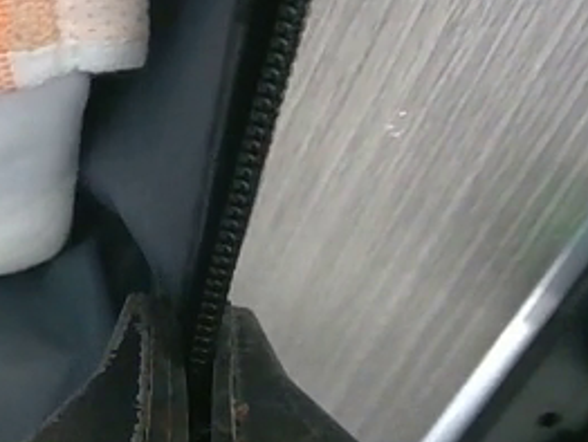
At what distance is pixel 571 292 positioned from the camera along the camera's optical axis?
0.267 metres

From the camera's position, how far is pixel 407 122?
0.770 feet

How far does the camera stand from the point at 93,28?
0.129m

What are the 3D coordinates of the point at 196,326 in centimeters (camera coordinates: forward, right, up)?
(12.5, -1.4, -1.5)

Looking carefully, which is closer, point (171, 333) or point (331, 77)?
point (171, 333)

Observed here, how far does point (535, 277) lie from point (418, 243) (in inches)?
1.48

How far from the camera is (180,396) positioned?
104mm

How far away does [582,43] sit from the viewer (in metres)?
0.230

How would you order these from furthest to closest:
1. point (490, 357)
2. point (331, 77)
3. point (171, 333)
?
point (490, 357), point (331, 77), point (171, 333)

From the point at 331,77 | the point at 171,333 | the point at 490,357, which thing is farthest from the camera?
the point at 490,357

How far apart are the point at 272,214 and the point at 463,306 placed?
65 millimetres

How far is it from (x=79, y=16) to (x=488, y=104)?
0.134m

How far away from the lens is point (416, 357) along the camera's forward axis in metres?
0.272

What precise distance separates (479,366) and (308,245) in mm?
70

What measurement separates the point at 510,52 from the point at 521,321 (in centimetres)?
8.5

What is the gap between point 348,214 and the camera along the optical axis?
24.6cm

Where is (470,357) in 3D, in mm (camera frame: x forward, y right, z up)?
(274, 53, -42)

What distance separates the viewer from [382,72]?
22.7cm

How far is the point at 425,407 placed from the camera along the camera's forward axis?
0.281 metres

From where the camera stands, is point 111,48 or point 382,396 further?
point 382,396

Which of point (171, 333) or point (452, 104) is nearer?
point (171, 333)

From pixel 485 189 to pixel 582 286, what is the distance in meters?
0.046

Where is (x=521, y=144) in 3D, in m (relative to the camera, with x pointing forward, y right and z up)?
(0.242, 0.060, 0.021)
